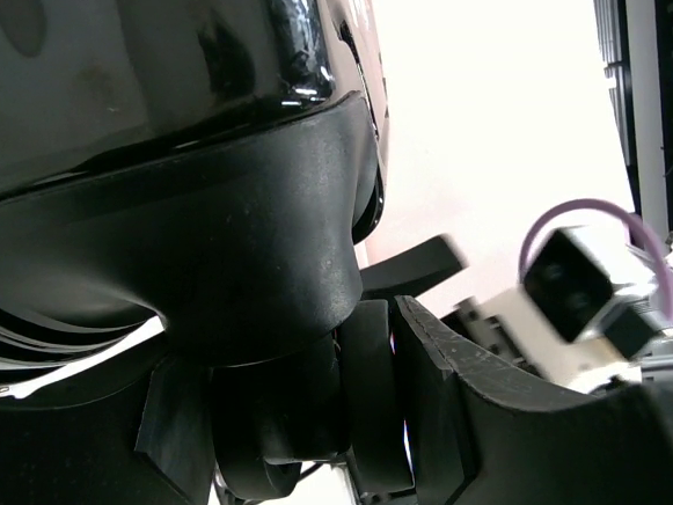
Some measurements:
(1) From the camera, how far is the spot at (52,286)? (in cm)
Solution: About 8.5 cm.
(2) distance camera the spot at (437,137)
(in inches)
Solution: About 27.4 in.
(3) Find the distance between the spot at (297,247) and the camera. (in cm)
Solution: About 8.2 cm.
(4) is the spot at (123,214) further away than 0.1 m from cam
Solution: No.
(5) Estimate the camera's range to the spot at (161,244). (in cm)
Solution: About 7.7 cm.
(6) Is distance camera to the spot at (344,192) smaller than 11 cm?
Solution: Yes.
